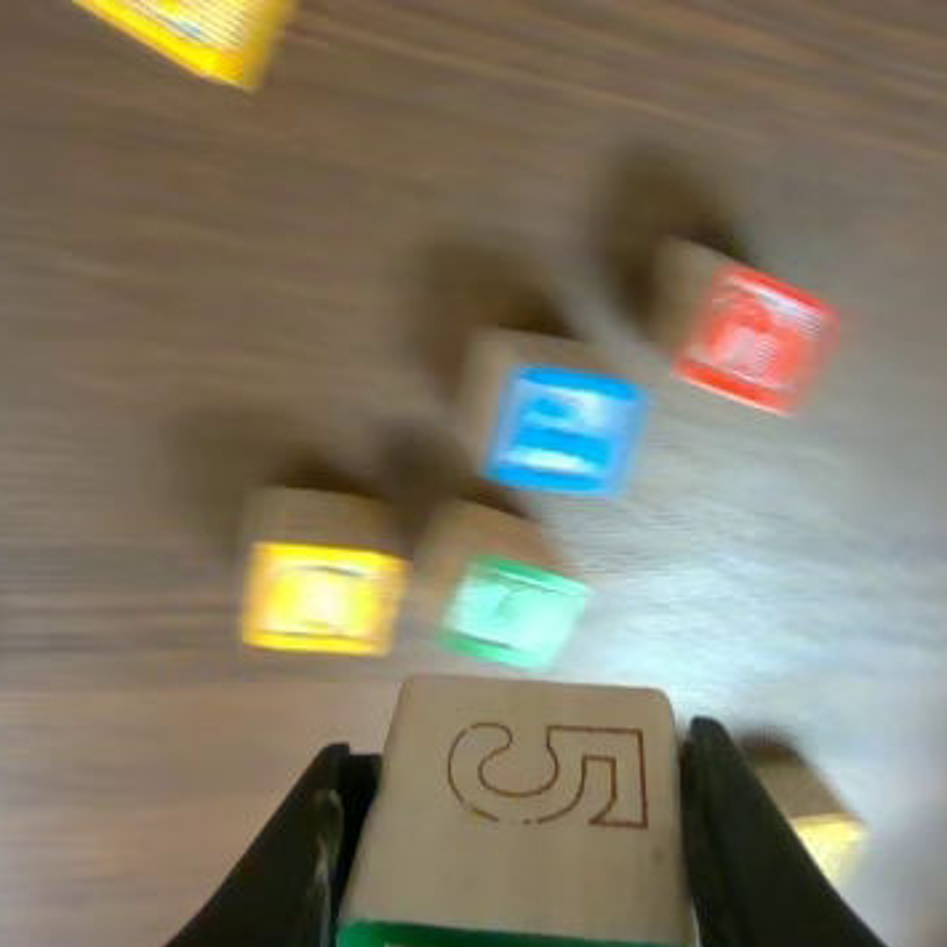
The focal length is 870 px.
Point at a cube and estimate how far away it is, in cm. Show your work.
Position in the image: (518, 854)
Edges: (365, 819), (680, 816)
Size in the image = sqrt((680 - 365)^2 + (819 - 816)^2) = 315 px
Real size: about 3.0 cm
Depth = focal length * real size / size in the image = 870 * 3.0 / 315 = 8.3 cm
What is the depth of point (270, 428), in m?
0.222
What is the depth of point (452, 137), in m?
0.201
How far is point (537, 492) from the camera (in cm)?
25.2
